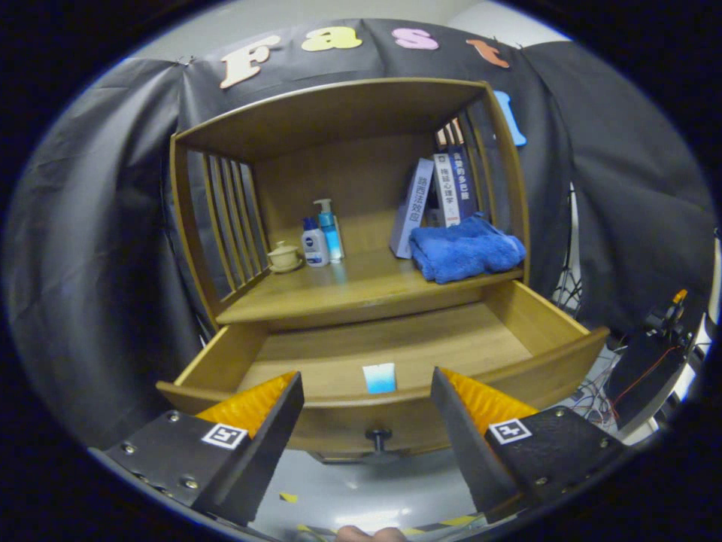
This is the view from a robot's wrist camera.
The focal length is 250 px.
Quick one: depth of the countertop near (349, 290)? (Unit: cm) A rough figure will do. 40
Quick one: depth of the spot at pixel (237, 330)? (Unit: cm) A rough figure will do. 40
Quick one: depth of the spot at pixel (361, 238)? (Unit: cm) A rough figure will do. 69
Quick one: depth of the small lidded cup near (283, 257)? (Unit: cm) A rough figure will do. 59
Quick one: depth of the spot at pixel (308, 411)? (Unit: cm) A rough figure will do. 18
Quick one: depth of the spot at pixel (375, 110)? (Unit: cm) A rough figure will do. 40
